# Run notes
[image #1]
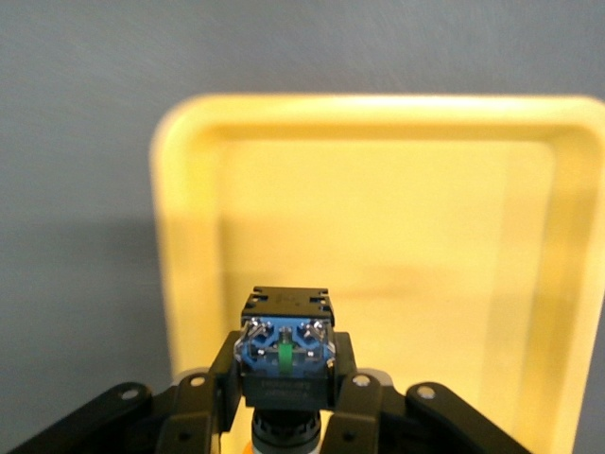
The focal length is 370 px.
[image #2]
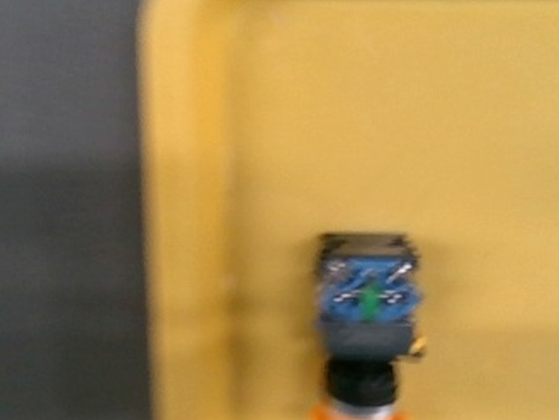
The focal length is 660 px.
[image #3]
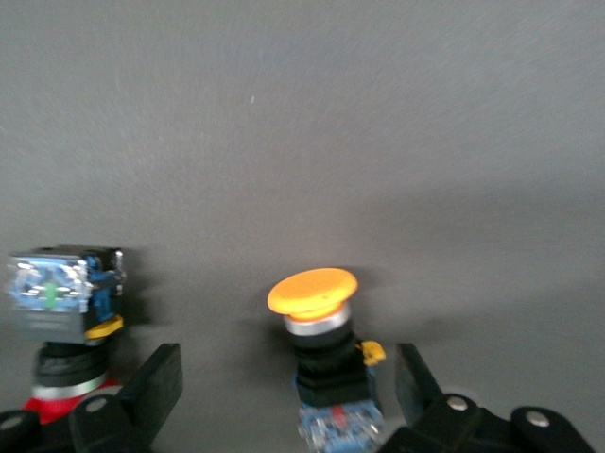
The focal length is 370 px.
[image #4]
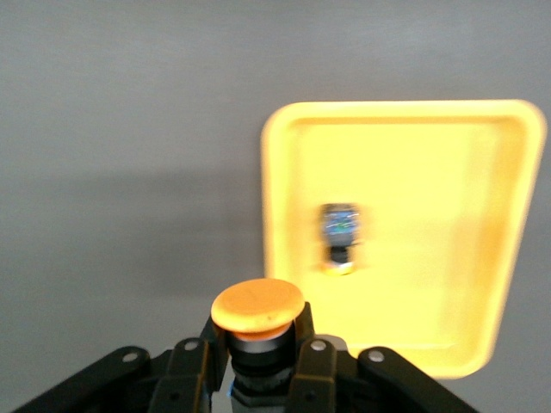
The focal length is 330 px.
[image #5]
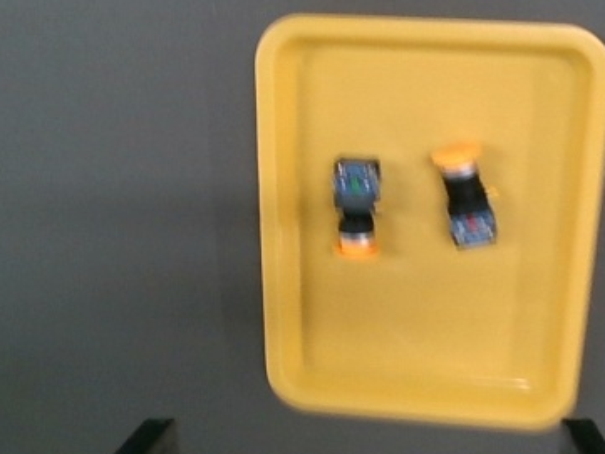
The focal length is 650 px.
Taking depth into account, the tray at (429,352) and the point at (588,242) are 17.5 centimeters apart.
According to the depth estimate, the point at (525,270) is 52.5 centimeters from the camera.
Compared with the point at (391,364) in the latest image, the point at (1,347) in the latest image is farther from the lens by 9.7 centimeters.
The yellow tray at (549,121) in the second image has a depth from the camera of 24.7 centimeters.
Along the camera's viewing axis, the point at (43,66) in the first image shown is 22.0 centimeters out.
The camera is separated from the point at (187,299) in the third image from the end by 18.1 centimeters.
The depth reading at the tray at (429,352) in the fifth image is 57.0 centimeters.
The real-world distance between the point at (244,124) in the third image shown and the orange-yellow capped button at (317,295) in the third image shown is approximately 8.3 centimeters.
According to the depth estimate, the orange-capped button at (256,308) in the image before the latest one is 13.4 centimeters from the camera.
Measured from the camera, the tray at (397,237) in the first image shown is 24.3 centimeters away.
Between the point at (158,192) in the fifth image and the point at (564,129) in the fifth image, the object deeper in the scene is the point at (158,192) in the fifth image.
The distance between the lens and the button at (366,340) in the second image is 23.3 centimeters.
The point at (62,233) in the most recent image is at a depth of 62.4 centimeters.
